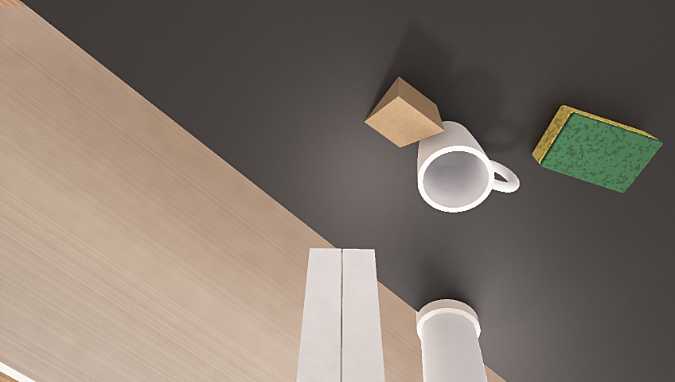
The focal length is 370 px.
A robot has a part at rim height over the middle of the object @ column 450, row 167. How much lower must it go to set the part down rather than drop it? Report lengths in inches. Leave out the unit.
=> 3.5
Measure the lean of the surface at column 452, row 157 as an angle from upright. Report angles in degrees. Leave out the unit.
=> 90
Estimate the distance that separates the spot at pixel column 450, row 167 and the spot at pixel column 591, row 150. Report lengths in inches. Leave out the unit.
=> 5.5
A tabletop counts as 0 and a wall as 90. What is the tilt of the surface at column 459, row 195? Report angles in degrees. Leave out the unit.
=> 88
